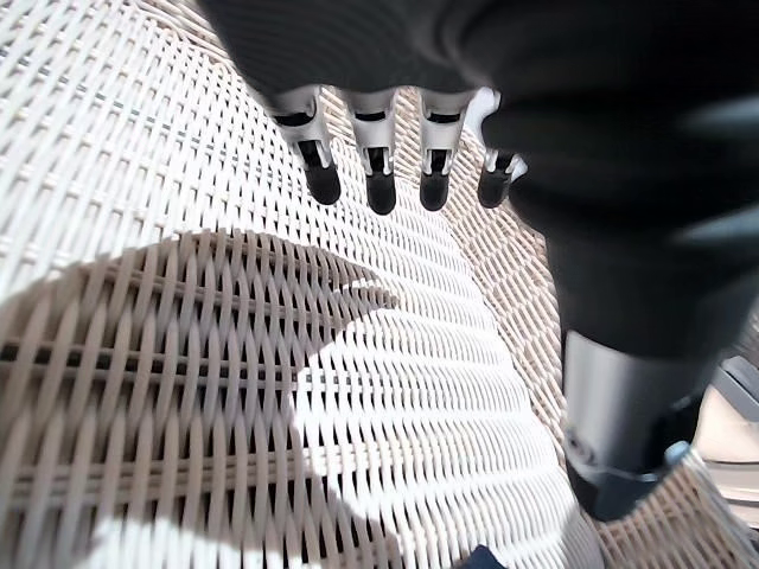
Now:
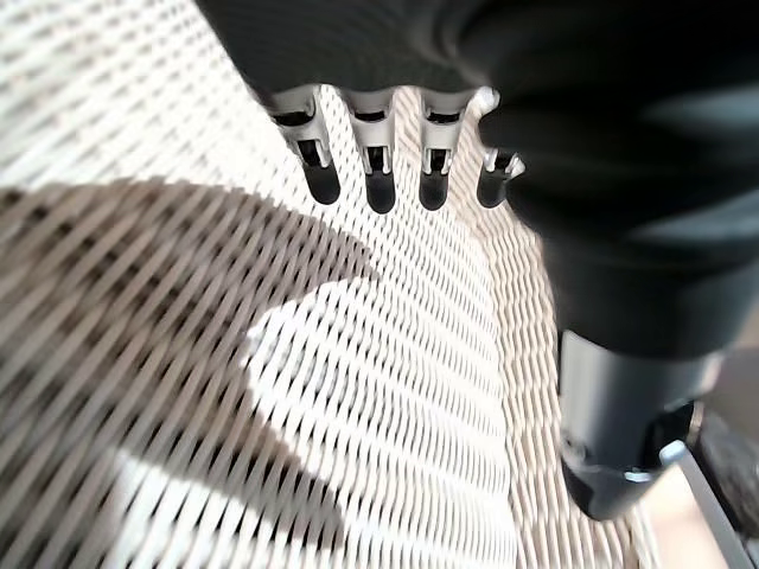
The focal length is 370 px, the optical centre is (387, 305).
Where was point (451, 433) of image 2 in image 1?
[468, 378]
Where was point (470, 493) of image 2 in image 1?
[502, 422]
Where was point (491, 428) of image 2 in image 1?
[496, 358]
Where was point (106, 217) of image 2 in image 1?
[75, 321]
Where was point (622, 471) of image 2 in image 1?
on the gripper
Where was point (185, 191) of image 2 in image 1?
[137, 256]
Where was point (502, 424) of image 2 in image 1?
[503, 351]
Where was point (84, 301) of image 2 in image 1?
[101, 416]
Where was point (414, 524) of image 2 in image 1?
[471, 471]
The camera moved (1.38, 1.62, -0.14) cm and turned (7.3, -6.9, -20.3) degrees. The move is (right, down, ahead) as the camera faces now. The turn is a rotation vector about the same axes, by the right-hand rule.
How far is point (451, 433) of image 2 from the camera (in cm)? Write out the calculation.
Same point in image 1: (468, 378)
Lens distortion: small
Without the rotation = (468, 378) rotated by (-7.3, 6.9, 20.3) degrees = (478, 464)
Shift in y = 464 - 433 = 31 px
Pixels from centre = 464 - 305 = 159 px
Depth = (focal length · move down - pixels from centre · move ahead) / shift = (370 · 1.62 - 159 · (-0.14)) / 31 = (599.4 - (-22.26)) / 31 = 621.66 / 31 = 20.1 cm
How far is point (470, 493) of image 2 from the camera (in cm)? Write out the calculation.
Same point in image 1: (502, 422)
Lens distortion: small
Without the rotation = (502, 422) rotated by (-7.3, 6.9, 20.3) degrees = (498, 527)
Shift in y = 527 - 493 = 34 px
Pixels from centre = 527 - 305 = 222 px
Depth = (focal length · move down - pixels from centre · move ahead) / shift = (370 · 1.62 - 222 · (-0.14)) / 34 = (599.4 - (-31.08)) / 34 = 630.48 / 34 = 18.5 cm
